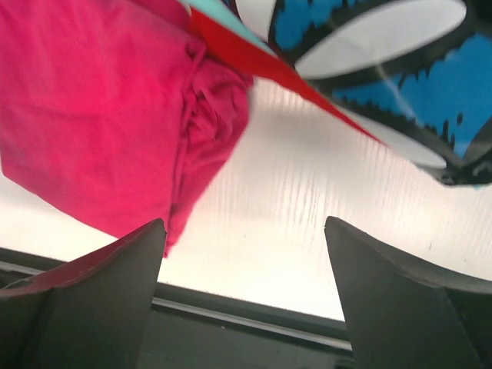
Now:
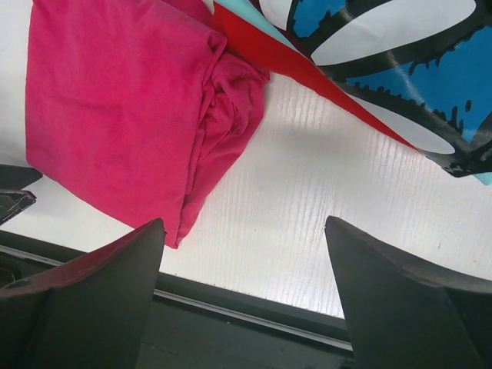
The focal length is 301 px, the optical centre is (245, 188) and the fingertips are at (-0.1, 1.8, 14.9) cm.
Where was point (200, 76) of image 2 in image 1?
[180, 84]
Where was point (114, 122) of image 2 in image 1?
[93, 132]
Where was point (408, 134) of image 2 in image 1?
[398, 146]
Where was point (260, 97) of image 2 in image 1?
[244, 103]
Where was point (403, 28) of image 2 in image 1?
[393, 38]
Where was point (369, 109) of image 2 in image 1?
[357, 121]
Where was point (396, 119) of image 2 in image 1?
[385, 132]
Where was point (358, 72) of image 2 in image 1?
[345, 84]
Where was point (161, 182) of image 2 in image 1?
[146, 193]
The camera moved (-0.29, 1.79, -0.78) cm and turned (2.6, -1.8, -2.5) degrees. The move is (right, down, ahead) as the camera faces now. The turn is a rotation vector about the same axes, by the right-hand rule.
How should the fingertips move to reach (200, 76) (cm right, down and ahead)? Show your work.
In image 1: (180, 84)
Lens distortion: small
With the camera's turn undone = (180, 84) rotated by (-2.6, 1.8, 2.5) degrees = (195, 97)
Parallax in y = 97 − 76 = 21 px
Pixels from centre = 97 − 188 = -91 px
Depth = (focal length × move down − pixels from centre × move ahead) / parallax = (301 × 1.79 − (-91) × (-0.78)) / 21 = (538.79 − 70.98) / 21 = 467.81 / 21 = 22.3 cm
Right of the camera = (x − centre x) × depth / focal length = (200 − 245) × 22.3 / 301 = -3.3 cm
Down from the camera = (y − centre y) × depth / focal length = (76 − 188) × 22.3 / 301 = -8.3 cm
From the fingertips = (right, down, depth) − fingertips = (-3.3, -8.3, 22.3) − (-0.1, 1.8, 14.9) = (-3.2, -10.1, 7.4) cm
Would the fingertips close on that exact spot? no
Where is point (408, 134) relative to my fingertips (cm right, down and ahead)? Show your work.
In image 1: (398, 146)
Lens distortion: small
With the camera's turn undone = (398, 146) rotated by (-2.6, 1.8, 2.5) degrees = (411, 166)
Parallax in y = 166 − 134 = 32 px
Pixels from centre = 166 − 188 = -22 px
Depth = (focal length × move down − pixels from centre × move ahead) / parallax = (301 × 1.79 − (-22) × (-0.78)) / 32 = (538.79 − 17.16) / 32 = 521.63 / 32 = 16.3 cm
Right of the camera = (x − centre x) × depth / focal length = (408 − 245) × 16.3 / 301 = 8.8 cm
Down from the camera = (y − centre y) × depth / focal length = (134 − 188) × 16.3 / 301 = -2.9 cm
From the fingertips = (right, down, depth) − fingertips = (8.8, -2.9, 16.3) − (-0.1, 1.8, 14.9) = (8.9, -4.7, 1.4) cm
Would the fingertips close on that exact spot? no
